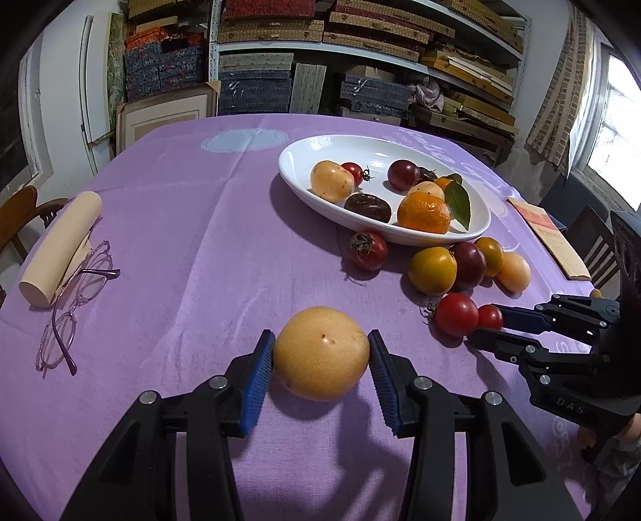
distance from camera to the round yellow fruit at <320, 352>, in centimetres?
approximately 9.4 centimetres
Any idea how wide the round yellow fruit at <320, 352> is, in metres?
approximately 0.040 metres
